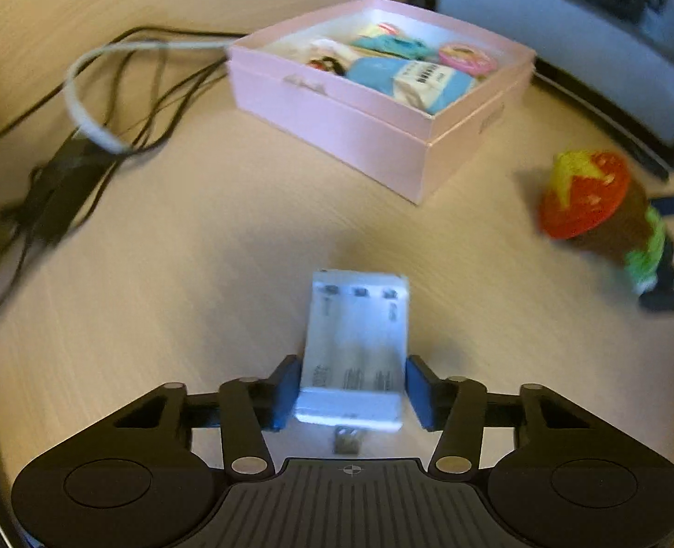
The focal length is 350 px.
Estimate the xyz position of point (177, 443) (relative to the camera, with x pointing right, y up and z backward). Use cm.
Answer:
(-3.5, -3.6, -6.4)

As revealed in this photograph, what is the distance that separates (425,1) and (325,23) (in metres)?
0.162

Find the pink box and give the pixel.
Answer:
(373, 118)

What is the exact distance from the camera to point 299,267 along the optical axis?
19.8cm

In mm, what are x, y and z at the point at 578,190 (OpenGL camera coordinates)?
(145, 52, -169)

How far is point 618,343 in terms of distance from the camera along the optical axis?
0.523ft

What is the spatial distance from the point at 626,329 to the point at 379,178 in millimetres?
197

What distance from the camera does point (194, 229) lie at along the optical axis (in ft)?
0.716

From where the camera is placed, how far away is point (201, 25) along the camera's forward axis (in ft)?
0.892

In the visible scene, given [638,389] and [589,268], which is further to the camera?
[589,268]

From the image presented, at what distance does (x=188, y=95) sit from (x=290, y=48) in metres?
0.113

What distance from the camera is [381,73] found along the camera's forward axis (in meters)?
0.238

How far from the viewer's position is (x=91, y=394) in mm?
160

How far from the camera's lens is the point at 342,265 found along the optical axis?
19.7 centimetres

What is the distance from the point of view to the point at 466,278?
189 millimetres

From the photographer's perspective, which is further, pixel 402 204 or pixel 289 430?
pixel 402 204

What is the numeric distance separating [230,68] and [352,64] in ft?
0.349

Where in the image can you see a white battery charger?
(355, 341)

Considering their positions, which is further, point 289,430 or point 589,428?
point 289,430
